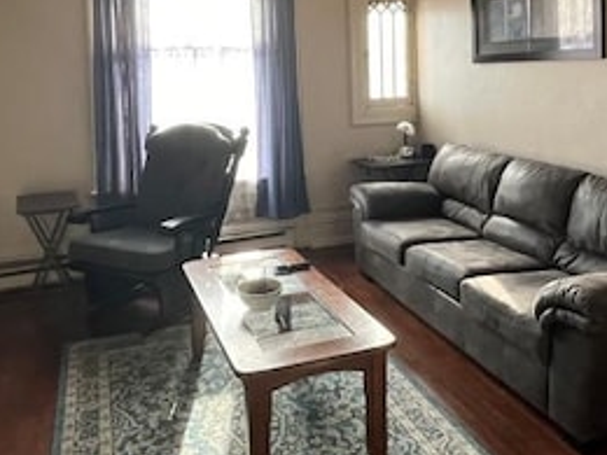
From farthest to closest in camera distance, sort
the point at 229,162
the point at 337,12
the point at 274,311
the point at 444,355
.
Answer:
the point at 337,12 > the point at 229,162 > the point at 444,355 > the point at 274,311

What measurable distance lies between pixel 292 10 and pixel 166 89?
1.05 meters

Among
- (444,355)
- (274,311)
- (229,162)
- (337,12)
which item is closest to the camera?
(274,311)

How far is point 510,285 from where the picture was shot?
2799 mm

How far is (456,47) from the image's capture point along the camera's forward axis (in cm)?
421

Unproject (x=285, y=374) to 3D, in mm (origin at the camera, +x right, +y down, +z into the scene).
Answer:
(-52, 436, 2096)

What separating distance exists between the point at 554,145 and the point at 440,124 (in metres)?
1.25

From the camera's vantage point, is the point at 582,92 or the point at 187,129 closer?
the point at 582,92

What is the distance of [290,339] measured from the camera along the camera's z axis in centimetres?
227

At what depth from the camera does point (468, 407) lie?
106 inches

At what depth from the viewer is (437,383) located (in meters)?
2.87

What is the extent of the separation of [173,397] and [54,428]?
18.3 inches

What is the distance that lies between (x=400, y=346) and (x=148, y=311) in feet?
4.86

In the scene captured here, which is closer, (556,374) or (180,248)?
(556,374)

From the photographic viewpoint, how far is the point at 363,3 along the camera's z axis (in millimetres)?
4443

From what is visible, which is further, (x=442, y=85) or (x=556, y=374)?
(x=442, y=85)

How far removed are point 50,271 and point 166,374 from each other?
154 centimetres

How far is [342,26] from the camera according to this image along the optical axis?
444 cm

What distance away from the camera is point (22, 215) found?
3817 millimetres

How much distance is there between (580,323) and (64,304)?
2886mm

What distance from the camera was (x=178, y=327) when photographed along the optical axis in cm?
352

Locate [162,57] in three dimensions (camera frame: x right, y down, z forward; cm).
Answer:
(-95, -117, 407)

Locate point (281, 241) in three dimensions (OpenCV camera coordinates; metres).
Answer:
(-0.16, 0.06, 4.64)
